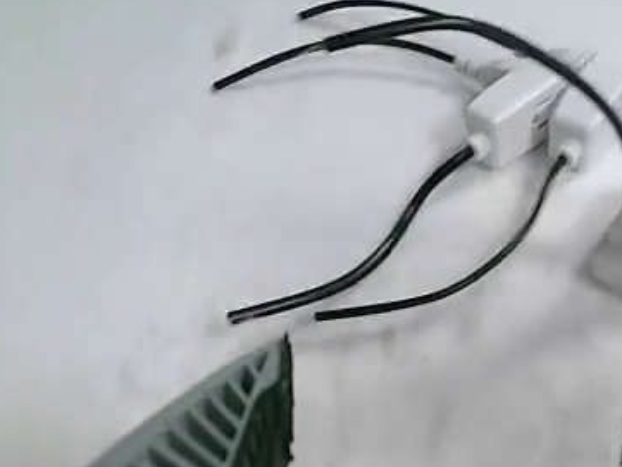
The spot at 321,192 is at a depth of 13.3 inches.
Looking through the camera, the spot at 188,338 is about 11.7 inches away.
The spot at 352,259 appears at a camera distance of 12.2 inches.
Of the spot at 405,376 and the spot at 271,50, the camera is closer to the spot at 405,376.
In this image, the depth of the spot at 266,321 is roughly 11.7 inches.
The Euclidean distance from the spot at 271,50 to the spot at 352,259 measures 5.8 inches.
